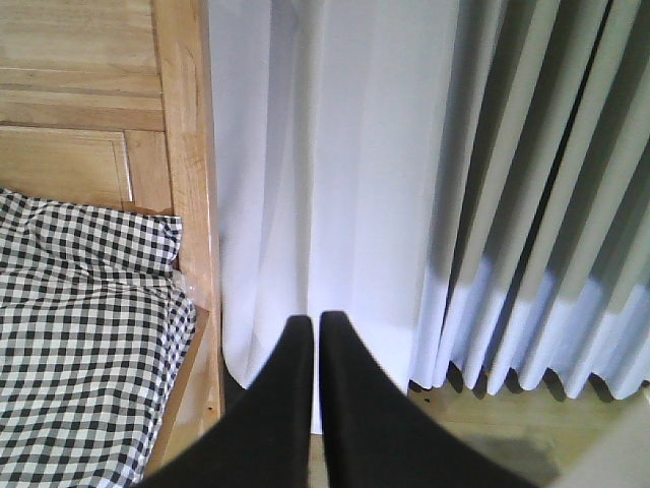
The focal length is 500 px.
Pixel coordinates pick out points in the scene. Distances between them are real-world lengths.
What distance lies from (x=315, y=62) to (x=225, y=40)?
6.70 inches

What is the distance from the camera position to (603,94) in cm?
92.3

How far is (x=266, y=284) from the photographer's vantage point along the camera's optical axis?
997 mm

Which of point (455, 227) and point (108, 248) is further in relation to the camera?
point (455, 227)

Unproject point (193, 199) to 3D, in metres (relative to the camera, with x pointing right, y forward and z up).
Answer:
(-0.200, 0.834, 0.039)

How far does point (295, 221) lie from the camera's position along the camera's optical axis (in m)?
0.939

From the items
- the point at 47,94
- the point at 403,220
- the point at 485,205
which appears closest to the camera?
the point at 47,94

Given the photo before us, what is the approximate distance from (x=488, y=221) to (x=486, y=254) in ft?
0.387

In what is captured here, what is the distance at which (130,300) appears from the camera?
72.9 centimetres

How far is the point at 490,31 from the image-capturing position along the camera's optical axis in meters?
0.867

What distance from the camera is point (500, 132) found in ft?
3.149

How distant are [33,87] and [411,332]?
2.634 ft

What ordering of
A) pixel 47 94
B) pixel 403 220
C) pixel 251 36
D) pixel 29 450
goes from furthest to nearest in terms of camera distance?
pixel 403 220, pixel 251 36, pixel 47 94, pixel 29 450

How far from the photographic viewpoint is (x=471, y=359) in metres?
1.267

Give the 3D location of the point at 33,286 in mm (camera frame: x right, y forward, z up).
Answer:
(-399, 720, -89)

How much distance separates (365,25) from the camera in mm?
808

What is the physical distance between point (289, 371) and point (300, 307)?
907mm

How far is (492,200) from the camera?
1.039 m

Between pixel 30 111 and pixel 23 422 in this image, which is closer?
pixel 23 422

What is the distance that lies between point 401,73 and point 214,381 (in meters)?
0.699

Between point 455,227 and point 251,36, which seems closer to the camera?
point 251,36

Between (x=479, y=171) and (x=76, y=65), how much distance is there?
755 mm

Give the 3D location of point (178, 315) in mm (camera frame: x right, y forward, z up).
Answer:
(-217, 804, -147)
